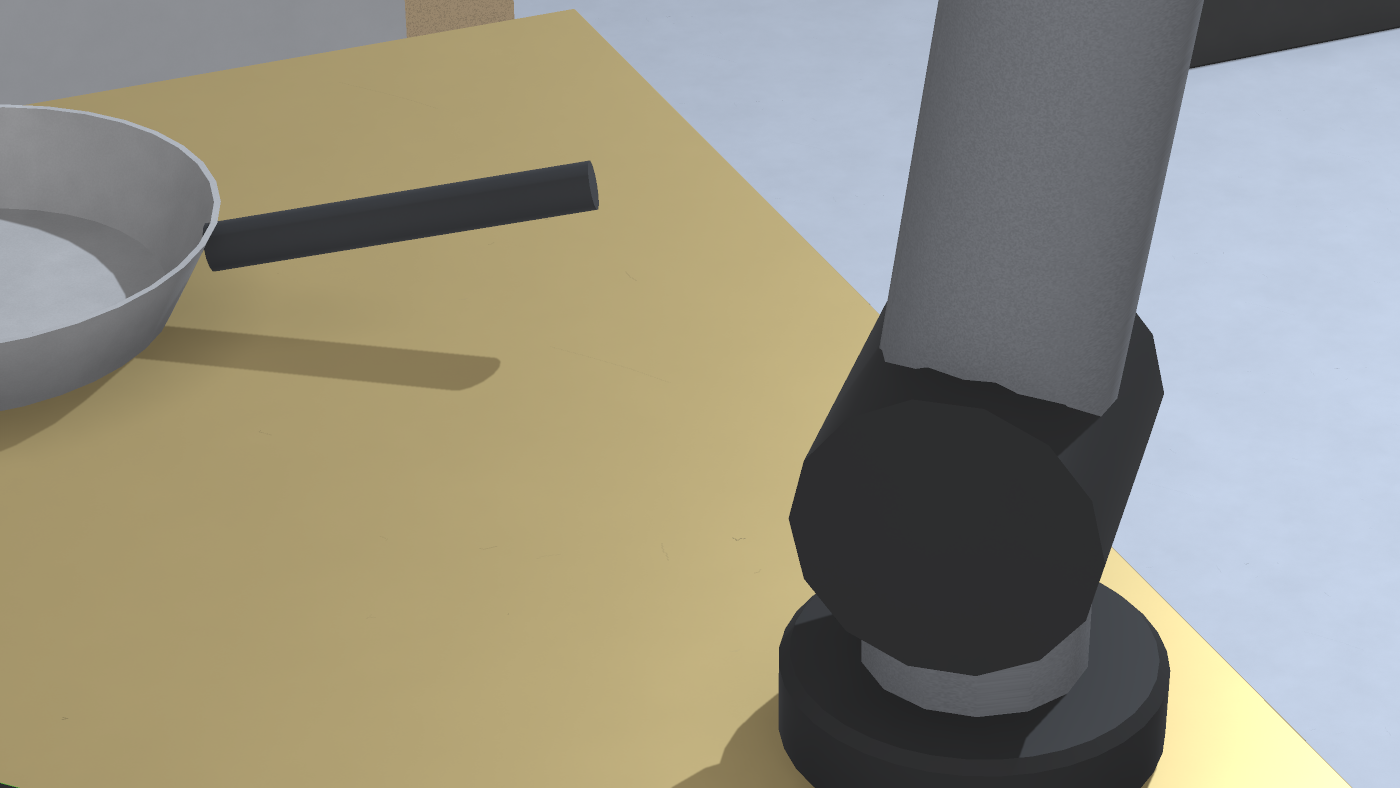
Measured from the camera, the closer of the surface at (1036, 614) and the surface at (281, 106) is the surface at (1036, 614).
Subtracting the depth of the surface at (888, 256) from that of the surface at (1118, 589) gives -1.75 m.
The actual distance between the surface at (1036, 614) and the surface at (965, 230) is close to 0.13 m.
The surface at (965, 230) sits 1.02 m from the camera.
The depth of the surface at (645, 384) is 1.38 m.
